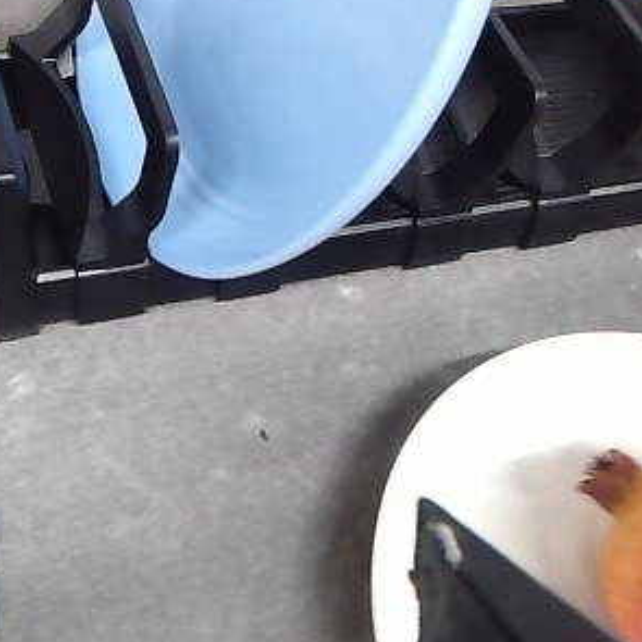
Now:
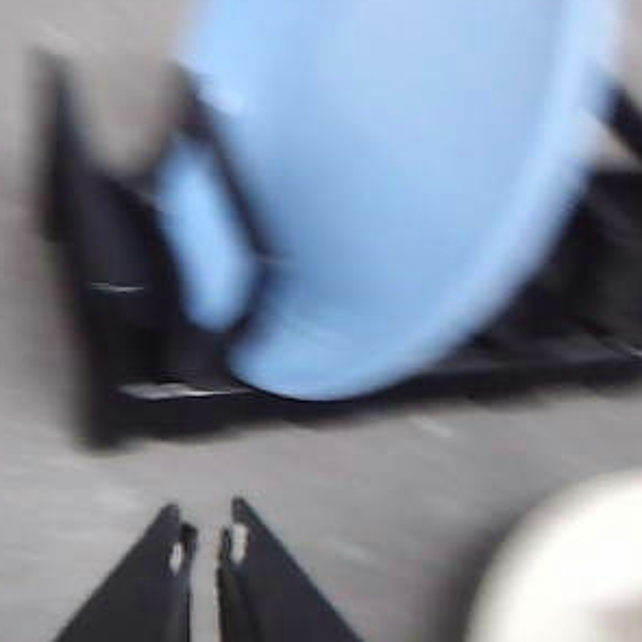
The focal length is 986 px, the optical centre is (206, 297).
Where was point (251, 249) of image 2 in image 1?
[150, 121]
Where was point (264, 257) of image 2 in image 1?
[161, 131]
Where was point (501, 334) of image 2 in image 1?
[420, 194]
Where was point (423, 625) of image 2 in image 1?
[335, 492]
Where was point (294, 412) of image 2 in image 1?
[210, 288]
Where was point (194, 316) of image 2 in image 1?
[99, 191]
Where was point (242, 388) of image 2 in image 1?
[150, 265]
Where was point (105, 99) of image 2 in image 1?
out of view
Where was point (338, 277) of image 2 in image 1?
[246, 145]
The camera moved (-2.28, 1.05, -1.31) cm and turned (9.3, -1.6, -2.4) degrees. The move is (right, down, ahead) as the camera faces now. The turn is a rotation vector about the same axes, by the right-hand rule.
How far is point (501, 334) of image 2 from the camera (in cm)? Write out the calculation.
In image 1: (420, 194)
Lens distortion: small
Without the rotation = (420, 194) rotated by (-9.3, 1.6, 2.4) degrees = (449, 364)
Parallax in x = 449 - 501 = -52 px
Pixels from centre = 449 - 206 = 243 px
Depth = (focal length × move right - pixels from centre × move ahead) / parallax = (986 × (-2.28) - 243 × (-1.31)) / (-52) = (-2248.08 - (-318.33)) / (-52) = -1929.75 / (-52) = 37.1 cm
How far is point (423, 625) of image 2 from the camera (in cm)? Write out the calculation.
In image 1: (335, 492)
Lens distortion: small
Without the rotation = (335, 492) rotated by (-9.3, 1.6, 2.4) degrees = (358, 673)
Parallax in x = 358 - 423 = -65 px
Pixels from centre = 358 - 206 = 152 px
Depth = (focal length × move right - pixels from centre × move ahead) / parallax = (986 × (-2.28) - 152 × (-1.31)) / (-65) = (-2248.08 - (-199.12)) / (-65) = -2048.96 / (-65) = 31.5 cm
